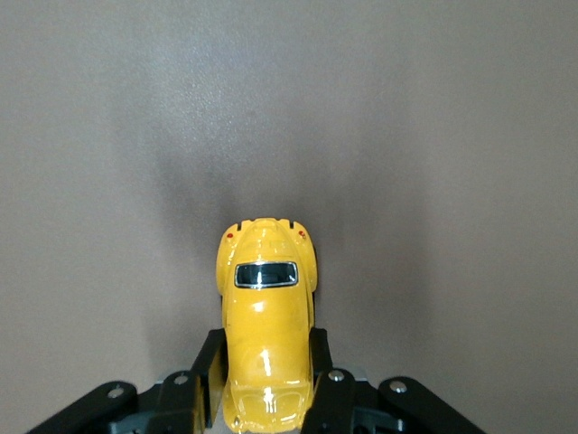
Operator: What's the depth of point <312, 171> in this frame?
Options: 17.6 cm | 8.1 cm
Robot: 17.6 cm
Operator: i need the depth for point <260, 397>
Options: 6.7 cm | 13.2 cm
Robot: 13.2 cm
Operator: How far does point <27, 367> sit from point <404, 82>?
Options: 24.0 cm | 76.8 cm | 13.4 cm | 43.0 cm
Robot: 24.0 cm
Operator: distance camera point <404, 82>
Options: 143.5 cm | 17.3 cm | 35.1 cm | 70.9 cm
Robot: 17.3 cm
Operator: How far does point <425, 256> lie from the point of view of this shot?
Options: 18.6 cm | 39.6 cm | 84.5 cm
Robot: 18.6 cm
Operator: For this image, determine the depth of point <219, 127>.
Options: 17.0 cm | 30.0 cm
Robot: 17.0 cm
Operator: Point <27, 367> — depth?
Options: 17.9 cm | 11.6 cm | 27.4 cm
Robot: 17.9 cm
